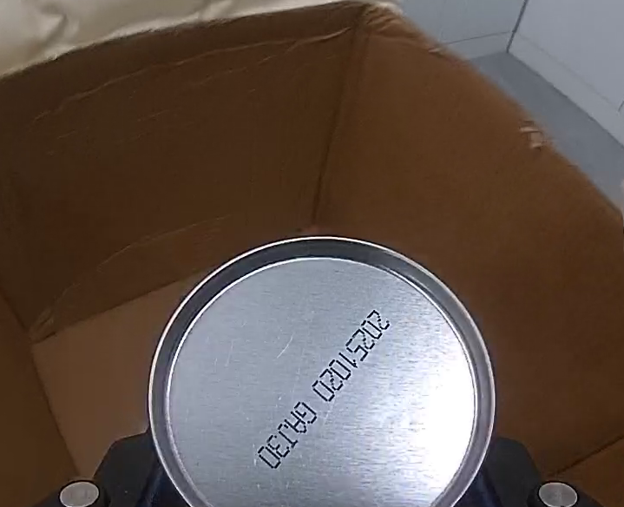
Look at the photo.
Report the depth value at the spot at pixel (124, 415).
Approximately 13.3 inches.
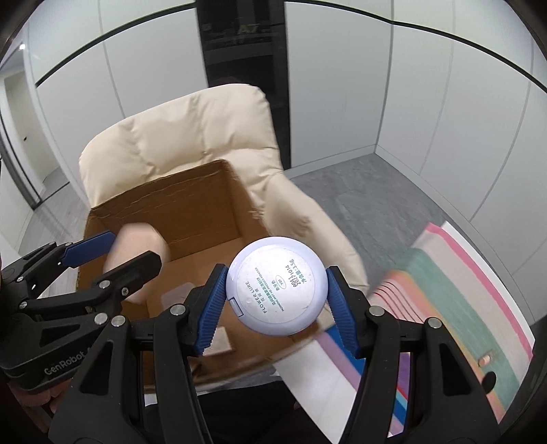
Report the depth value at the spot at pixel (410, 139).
Approximately 43.4 inches.
